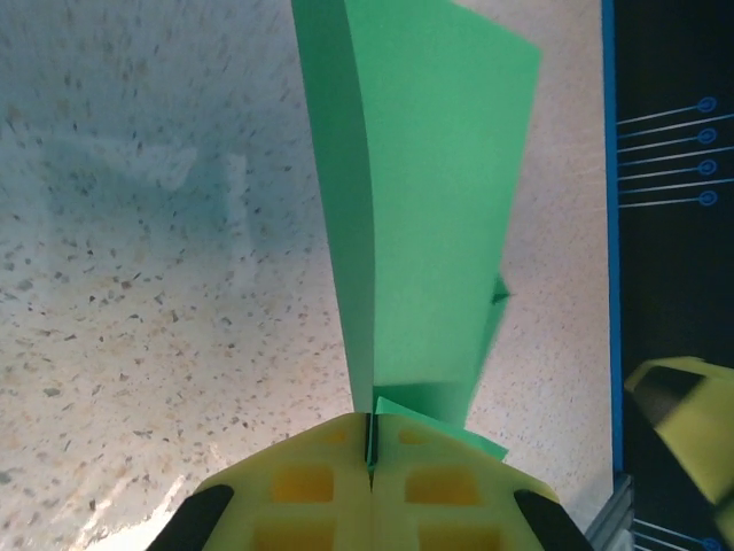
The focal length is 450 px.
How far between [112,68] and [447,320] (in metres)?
0.14

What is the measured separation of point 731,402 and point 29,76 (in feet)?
0.90

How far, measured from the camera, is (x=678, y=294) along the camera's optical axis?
530 mm

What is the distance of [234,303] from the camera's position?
0.19 m

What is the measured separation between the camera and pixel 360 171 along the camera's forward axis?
0.10 m

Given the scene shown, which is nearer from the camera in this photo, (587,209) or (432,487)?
(432,487)

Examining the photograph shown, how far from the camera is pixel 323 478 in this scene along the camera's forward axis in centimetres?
6.9

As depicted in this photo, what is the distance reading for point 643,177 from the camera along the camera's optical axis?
1.808 ft

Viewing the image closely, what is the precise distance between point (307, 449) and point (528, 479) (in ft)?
0.11

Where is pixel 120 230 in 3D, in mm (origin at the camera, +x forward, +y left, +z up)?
(157, 87, 16)

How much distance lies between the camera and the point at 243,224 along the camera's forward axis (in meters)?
0.19

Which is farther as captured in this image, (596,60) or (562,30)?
(596,60)

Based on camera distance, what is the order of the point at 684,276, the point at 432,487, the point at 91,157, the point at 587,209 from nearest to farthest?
the point at 432,487 → the point at 91,157 → the point at 587,209 → the point at 684,276

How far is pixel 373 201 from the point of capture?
0.345 feet

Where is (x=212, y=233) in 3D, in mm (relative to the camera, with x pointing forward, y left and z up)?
(181, 63, 17)

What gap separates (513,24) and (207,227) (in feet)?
1.06

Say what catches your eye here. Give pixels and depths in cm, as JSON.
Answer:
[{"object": "folded layers", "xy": [426, 207], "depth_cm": 11.1}]

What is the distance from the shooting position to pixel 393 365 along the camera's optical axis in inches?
4.61
